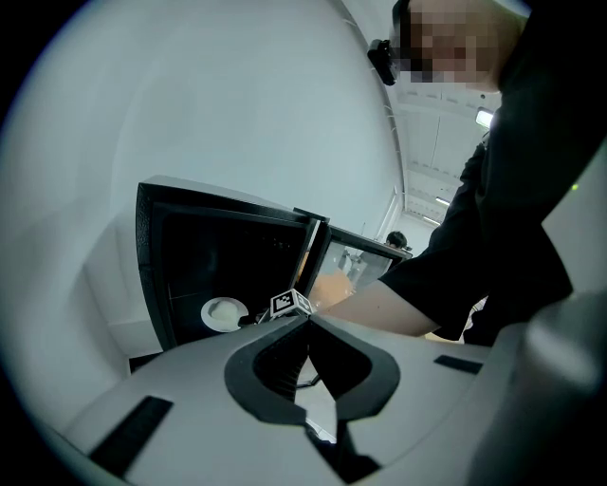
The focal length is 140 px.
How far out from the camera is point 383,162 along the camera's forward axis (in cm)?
193.7

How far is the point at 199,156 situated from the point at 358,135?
1.443 metres

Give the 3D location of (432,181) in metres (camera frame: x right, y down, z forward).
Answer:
(3.105, -1.523, 2.632)

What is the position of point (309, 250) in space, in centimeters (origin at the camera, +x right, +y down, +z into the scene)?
(1.3, 1.7, 41.4)

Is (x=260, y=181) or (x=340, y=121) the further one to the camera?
(x=340, y=121)

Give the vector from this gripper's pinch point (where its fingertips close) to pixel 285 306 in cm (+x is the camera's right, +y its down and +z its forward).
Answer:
(-5.1, 8.4, 19.2)

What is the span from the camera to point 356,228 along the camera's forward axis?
2.155 metres

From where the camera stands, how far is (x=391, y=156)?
208.0 cm

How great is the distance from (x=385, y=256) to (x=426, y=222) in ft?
17.701

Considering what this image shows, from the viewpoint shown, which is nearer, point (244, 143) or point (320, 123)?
point (244, 143)

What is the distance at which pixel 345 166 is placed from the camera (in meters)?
1.296

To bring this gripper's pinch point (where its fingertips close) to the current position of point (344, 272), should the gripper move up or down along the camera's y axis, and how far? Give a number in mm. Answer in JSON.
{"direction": "down", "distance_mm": 47}

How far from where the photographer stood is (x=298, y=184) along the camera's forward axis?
3.237 feet

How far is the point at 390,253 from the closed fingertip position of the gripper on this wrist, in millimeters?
476

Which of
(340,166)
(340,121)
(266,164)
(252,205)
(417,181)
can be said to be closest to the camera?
(252,205)

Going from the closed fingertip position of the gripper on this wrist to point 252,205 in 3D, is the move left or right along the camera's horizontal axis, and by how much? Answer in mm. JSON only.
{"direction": "left", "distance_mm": 101}

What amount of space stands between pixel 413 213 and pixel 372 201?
11.482ft

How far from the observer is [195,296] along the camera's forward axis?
1.535 ft

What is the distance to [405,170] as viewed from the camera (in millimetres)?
2709

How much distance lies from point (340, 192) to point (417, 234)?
440.3 cm

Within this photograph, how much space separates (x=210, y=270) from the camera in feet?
1.646

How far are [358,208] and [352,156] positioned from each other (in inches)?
30.93

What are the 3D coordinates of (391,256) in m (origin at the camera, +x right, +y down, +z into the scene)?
(0.320, 0.046, 0.486)

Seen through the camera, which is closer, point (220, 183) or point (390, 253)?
point (390, 253)

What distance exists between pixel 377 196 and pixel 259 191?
7.163ft

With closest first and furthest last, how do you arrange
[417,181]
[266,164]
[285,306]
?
1. [285,306]
2. [266,164]
3. [417,181]

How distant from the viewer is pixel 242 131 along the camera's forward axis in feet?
1.822
